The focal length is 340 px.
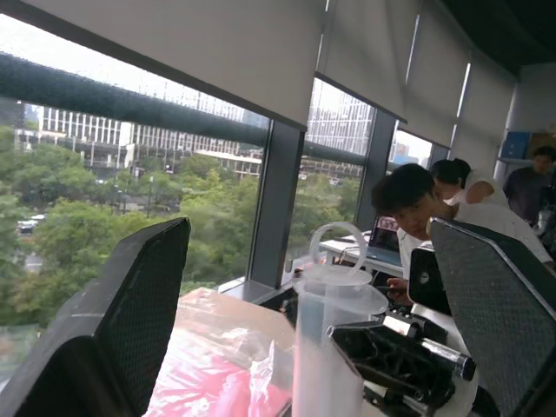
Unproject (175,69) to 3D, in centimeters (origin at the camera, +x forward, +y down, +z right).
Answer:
(76.9, -31.6, -22.9)

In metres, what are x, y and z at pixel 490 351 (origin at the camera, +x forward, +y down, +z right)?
(0.075, 0.030, 0.046)

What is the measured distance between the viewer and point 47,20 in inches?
22.09

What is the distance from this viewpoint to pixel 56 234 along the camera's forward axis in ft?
2.776

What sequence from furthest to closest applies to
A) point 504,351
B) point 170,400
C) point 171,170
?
point 171,170, point 170,400, point 504,351

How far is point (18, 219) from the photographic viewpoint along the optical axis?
773 mm

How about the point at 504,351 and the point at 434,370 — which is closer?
the point at 504,351

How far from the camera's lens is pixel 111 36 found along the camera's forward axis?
63.6 cm

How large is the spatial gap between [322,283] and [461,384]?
0.090 m

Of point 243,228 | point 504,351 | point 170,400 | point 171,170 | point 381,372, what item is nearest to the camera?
point 504,351

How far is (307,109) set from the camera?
1.278 metres

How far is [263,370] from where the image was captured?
1.700 ft

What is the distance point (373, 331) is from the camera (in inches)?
7.19

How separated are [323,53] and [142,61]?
85.8cm

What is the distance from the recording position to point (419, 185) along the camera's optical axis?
1015 mm

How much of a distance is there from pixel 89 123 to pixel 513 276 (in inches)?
38.04

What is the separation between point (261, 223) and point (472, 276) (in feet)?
5.005

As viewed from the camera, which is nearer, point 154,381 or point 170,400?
point 154,381

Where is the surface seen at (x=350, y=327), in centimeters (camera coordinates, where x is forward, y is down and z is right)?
(18.6, 6.2, 3.8)

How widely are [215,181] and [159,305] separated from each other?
3.989 ft

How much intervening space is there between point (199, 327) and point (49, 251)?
0.465m

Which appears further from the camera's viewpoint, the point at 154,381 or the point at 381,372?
the point at 381,372

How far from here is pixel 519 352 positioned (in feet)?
0.218
